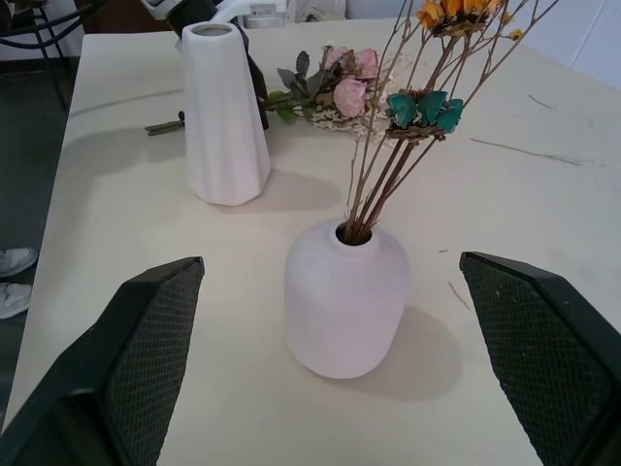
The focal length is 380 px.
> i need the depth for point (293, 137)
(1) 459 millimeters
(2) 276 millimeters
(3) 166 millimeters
1
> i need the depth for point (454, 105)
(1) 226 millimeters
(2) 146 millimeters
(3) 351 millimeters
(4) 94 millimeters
2
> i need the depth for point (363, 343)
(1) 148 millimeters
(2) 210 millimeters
2
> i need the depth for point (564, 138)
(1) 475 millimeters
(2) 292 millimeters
1
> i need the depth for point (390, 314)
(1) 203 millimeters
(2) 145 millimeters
1
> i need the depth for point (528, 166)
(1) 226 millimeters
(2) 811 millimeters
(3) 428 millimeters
3
